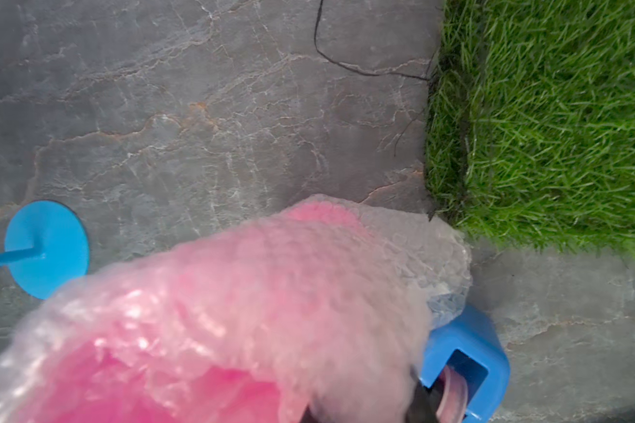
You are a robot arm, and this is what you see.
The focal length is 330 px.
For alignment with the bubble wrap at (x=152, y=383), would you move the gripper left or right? left
